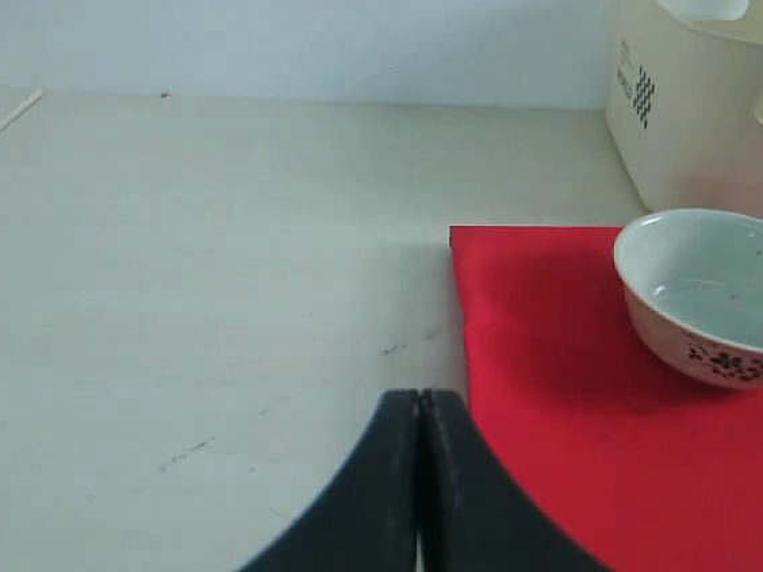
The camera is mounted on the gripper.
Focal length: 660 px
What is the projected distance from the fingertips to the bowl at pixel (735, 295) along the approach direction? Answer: Something like 264 millimetres.
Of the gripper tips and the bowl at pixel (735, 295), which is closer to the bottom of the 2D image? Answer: The gripper tips are closer to the bottom edge than the bowl at pixel (735, 295).
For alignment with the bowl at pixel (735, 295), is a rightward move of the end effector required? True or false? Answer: True
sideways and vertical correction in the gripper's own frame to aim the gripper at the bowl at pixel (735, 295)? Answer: The gripper should go 186 millimetres to the right and 87 millimetres down.
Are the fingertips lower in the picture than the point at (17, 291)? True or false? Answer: True.
